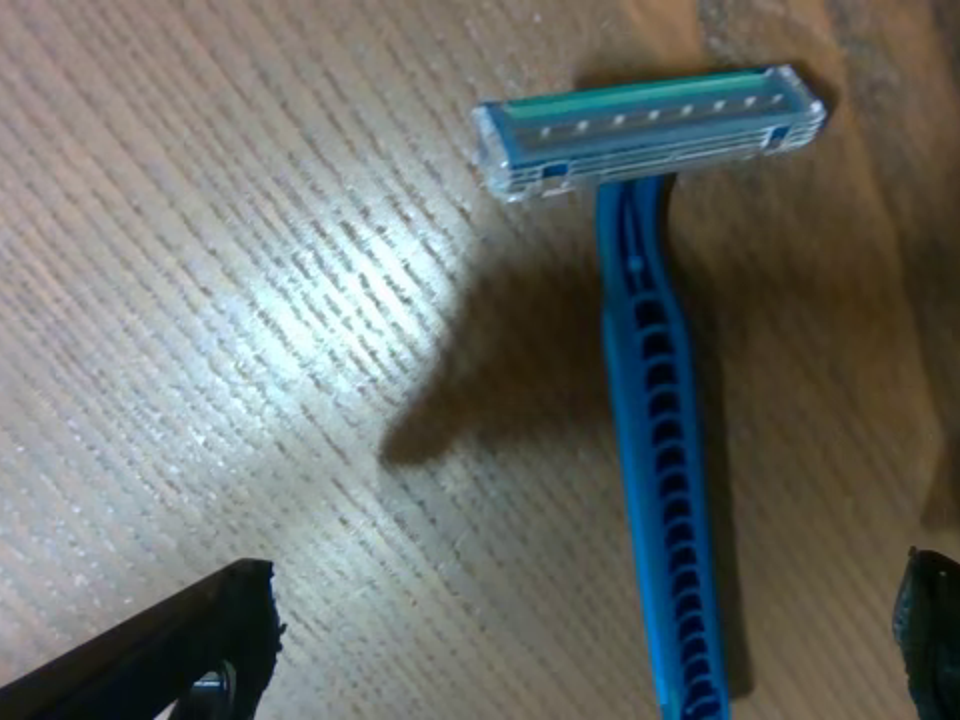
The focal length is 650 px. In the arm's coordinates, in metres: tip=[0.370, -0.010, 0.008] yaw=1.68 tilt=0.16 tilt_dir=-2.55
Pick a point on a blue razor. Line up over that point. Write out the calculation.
Blue razor: at (605, 139)
Where the gripper would land: (577, 520)
Offset right in the picture ≈ 0.004 m
Offset up in the picture ≈ 0.063 m
Picture right, in the arm's axes = (cos(yaw), sin(yaw)) = (cos(1.68), sin(1.68)) = (-0.109, 0.994)
Picture up, in the arm's axes = (-sin(yaw), cos(yaw)) = (-0.994, -0.109)
Move = offset right · picture right + offset up · picture up = 0.004 · (-0.109, 0.994) + 0.063 · (-0.994, -0.109) = (-0.063, -0.003) m
Goal = tip + move = (0.370, -0.010) + (-0.063, -0.003) = (0.307, -0.013) m
Length of the move = √((-0.063)² + (-0.003)²) = 0.063 m
Lined up before moving (within 0.02 m)? 0.063 ≥ 0.02, so no
